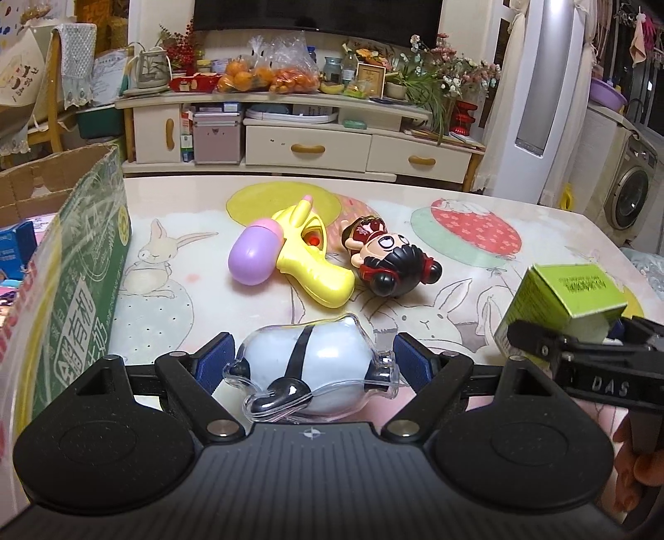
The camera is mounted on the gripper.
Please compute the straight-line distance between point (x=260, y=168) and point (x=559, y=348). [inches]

50.9

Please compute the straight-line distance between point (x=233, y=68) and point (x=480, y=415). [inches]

52.0

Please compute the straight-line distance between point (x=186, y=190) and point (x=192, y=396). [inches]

14.9

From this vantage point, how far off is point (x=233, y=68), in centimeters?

103.5

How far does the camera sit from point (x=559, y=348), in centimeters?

14.2

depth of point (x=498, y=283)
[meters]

0.307

